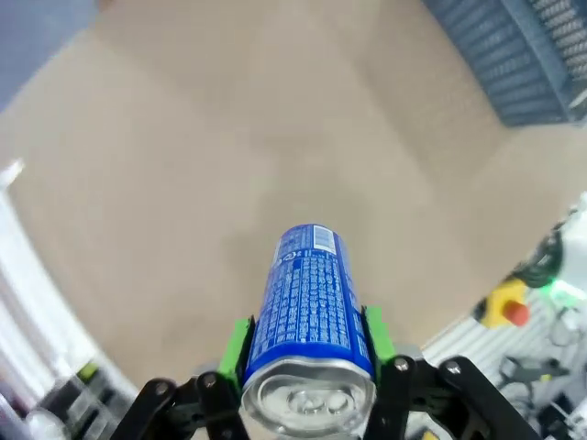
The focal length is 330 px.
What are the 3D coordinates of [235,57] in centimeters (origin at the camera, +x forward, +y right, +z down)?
(32.5, -7.1, -19.8)

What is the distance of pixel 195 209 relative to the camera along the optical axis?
1.130ft

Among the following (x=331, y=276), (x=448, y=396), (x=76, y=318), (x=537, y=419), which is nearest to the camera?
(x=448, y=396)

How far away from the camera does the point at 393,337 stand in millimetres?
386

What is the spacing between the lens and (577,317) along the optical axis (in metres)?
0.508

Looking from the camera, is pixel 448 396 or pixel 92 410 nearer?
pixel 448 396

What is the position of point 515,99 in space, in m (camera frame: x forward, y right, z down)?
(0.309, 0.252, -0.161)

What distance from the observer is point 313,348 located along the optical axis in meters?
0.102

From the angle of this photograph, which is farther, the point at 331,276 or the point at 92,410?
the point at 92,410

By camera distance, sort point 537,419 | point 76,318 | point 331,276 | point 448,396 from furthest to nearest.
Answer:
point 537,419 > point 76,318 > point 331,276 > point 448,396

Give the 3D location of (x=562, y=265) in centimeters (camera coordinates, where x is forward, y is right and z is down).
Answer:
(51.1, 52.0, 5.6)

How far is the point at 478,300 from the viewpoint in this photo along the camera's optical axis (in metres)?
0.390

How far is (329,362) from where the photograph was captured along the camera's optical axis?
9.8cm

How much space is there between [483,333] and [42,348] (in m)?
0.741

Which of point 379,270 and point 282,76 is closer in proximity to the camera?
point 282,76

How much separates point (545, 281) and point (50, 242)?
2.648 feet

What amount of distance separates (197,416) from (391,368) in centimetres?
6.7

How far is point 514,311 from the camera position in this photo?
45.5 centimetres

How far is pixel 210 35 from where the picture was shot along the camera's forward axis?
1.044ft

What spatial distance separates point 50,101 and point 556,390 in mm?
1149

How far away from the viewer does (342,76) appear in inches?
13.32

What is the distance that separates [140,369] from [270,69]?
392mm

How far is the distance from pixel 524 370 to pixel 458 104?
547mm
